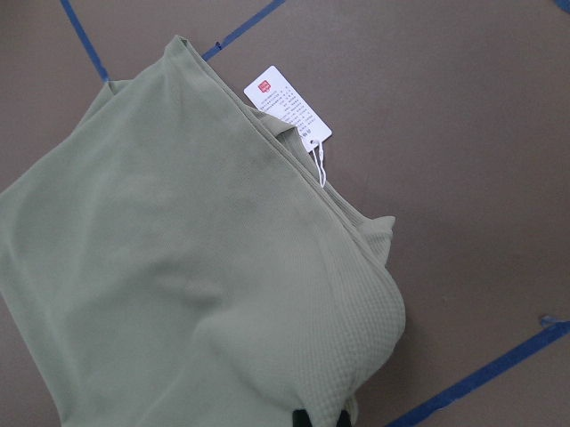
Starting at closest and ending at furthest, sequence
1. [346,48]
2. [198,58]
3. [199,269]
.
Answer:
[199,269] < [346,48] < [198,58]

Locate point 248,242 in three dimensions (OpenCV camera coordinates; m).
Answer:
(-0.032, 0.026, 0.349)

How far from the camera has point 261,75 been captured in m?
0.42

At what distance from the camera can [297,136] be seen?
384 millimetres

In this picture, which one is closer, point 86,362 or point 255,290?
point 255,290

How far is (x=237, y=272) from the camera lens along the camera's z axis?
1.126 feet

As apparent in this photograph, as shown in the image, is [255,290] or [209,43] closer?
[255,290]

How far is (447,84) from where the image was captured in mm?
361

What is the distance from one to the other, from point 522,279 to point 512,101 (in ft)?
0.48

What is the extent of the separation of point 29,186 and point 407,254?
40.1 centimetres

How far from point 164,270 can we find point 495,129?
30.9cm

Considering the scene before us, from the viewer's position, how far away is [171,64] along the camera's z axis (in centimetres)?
43.2

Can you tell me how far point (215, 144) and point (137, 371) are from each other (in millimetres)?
215

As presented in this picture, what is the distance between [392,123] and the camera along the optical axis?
368mm

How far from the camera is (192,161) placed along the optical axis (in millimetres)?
394

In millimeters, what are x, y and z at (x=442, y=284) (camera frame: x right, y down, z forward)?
(122, 57, 323)

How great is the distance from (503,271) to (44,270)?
1.398 ft

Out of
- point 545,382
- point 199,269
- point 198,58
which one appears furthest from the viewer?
point 198,58

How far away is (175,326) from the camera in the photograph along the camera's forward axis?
357 mm

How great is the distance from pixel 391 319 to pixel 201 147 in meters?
0.25

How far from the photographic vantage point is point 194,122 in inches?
16.05

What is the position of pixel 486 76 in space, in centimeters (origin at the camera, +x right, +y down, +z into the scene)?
(17.3, -11.7, 35.4)
